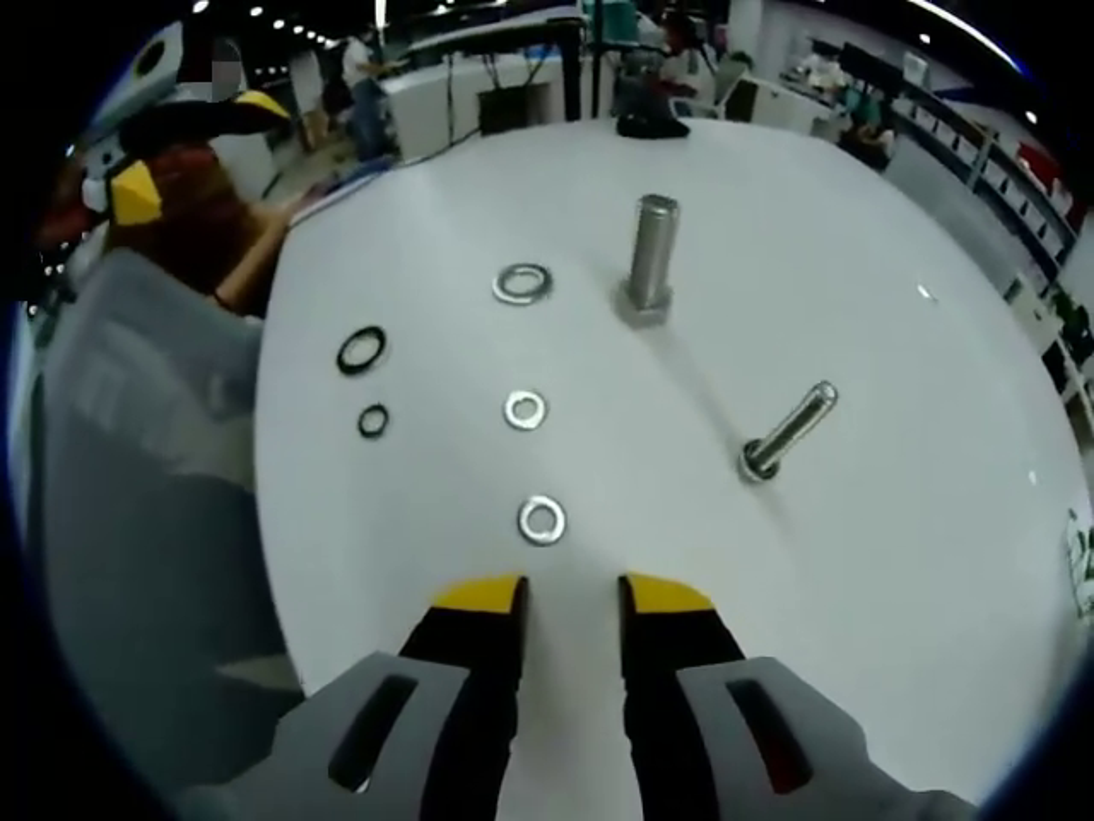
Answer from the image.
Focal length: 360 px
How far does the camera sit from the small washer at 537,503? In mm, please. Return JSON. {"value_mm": 140}
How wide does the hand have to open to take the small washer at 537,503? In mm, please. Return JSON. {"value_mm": 18}
